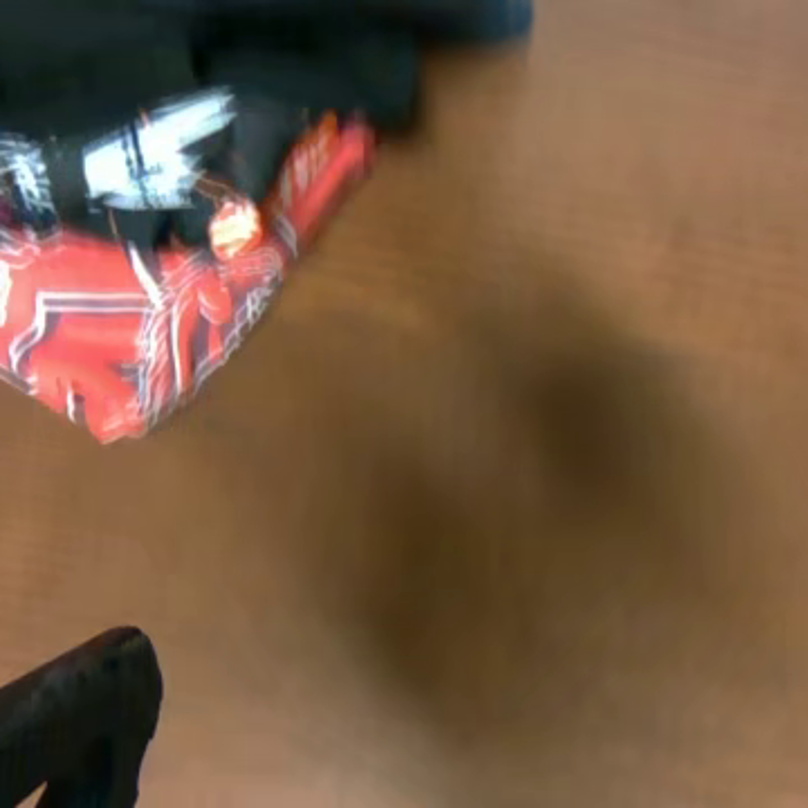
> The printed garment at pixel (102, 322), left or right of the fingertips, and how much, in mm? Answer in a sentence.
Lining my fingers up with the printed garment at pixel (102, 322) takes a sideways move of 159 mm left.
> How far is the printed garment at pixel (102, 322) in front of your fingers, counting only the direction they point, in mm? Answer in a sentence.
Looking down the gripper's axis, the fingertips are behind the printed garment at pixel (102, 322) by 201 mm.
